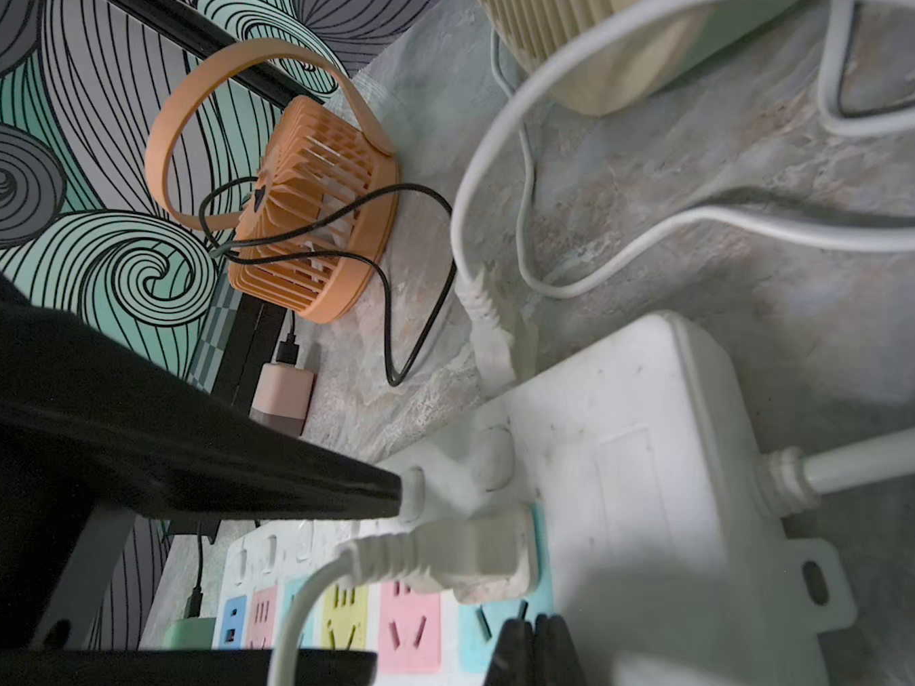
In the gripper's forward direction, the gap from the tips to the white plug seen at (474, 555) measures 13 mm.
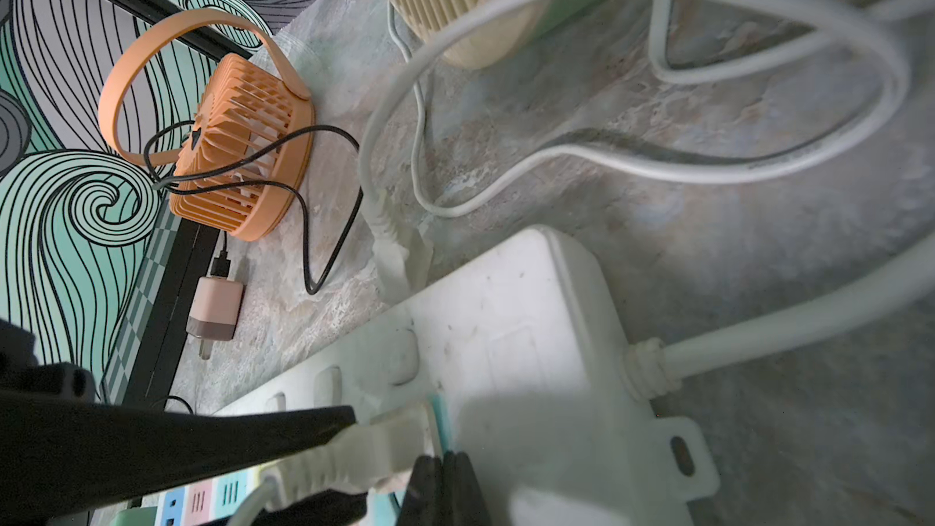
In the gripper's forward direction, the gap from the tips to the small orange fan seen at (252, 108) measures 237 mm.
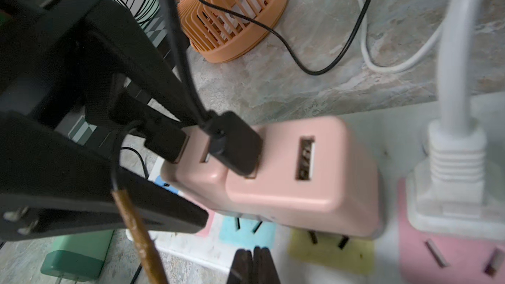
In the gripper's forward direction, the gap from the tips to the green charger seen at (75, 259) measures 82 mm.
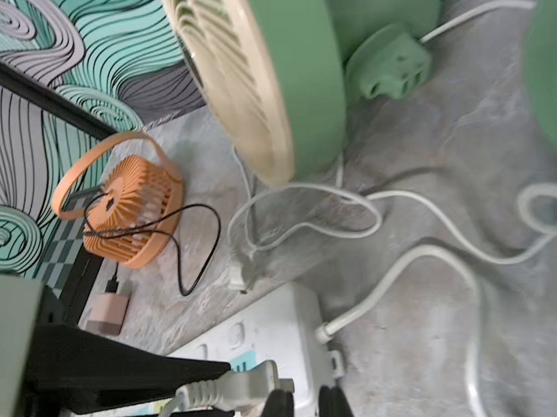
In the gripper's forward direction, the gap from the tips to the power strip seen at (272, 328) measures 129 mm.
